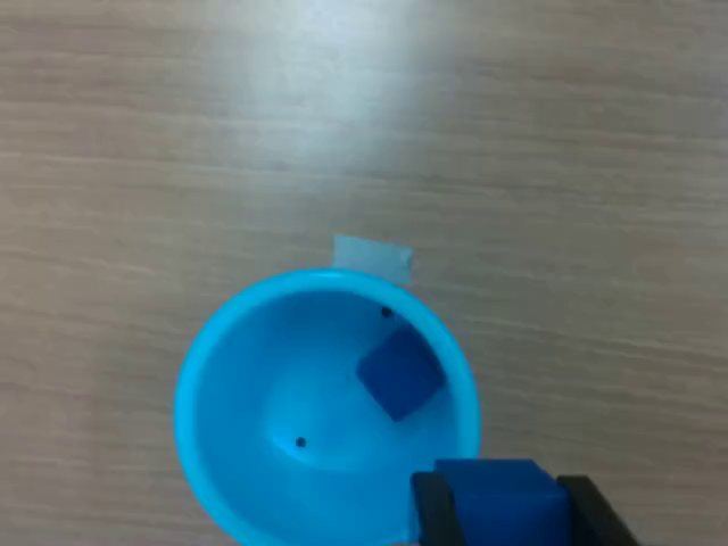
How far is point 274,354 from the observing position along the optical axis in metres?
0.287

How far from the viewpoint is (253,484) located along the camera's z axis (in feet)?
0.848

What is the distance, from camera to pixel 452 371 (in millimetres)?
221

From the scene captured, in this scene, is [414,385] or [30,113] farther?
[30,113]

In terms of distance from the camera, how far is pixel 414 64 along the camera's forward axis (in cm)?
29.0

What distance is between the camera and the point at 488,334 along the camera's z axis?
0.969ft

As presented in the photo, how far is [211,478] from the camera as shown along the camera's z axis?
0.765 feet

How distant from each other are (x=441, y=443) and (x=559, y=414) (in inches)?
2.76

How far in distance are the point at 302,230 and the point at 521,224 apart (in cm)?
9.3

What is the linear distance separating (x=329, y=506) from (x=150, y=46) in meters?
0.203

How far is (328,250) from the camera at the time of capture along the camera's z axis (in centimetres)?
29.8

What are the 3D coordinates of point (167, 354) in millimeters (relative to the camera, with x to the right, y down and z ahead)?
(-85, 35, 305)

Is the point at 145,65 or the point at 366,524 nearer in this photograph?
the point at 366,524

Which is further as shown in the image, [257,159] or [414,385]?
[257,159]

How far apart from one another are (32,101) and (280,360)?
15.4 centimetres

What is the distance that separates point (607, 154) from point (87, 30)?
0.225m

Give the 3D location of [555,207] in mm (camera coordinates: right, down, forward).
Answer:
(80, -28, 290)

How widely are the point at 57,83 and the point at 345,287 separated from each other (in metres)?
0.170

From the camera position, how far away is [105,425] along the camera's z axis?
0.309 m

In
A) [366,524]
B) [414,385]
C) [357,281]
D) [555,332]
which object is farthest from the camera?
[555,332]

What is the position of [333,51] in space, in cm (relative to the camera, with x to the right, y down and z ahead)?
(-1.2, -9.4, 29.2)

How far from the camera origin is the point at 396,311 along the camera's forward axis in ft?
0.730

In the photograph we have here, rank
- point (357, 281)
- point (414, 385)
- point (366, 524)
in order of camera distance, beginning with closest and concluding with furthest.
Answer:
point (357, 281) < point (366, 524) < point (414, 385)
